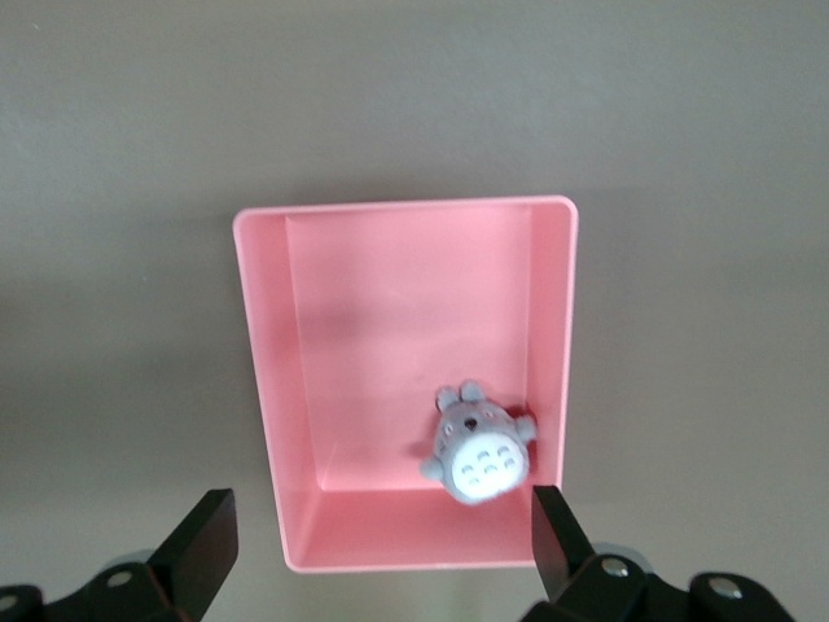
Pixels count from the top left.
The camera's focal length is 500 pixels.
- Compared with the jaws, is the grey plush toy at column 479, row 460 on the left or the right?
- Right
- How far across, left or right, is the pink bin at column 381, row 303 from the jaws in cm?
- 2.0 cm to the left
- wrist view, fingers at the pink bin at column 381, row 303, up or down?
- Up
- How far is the pink bin at column 381, row 303 in front of your fingers, counting only the direction they point in cm?
- 31.1 cm
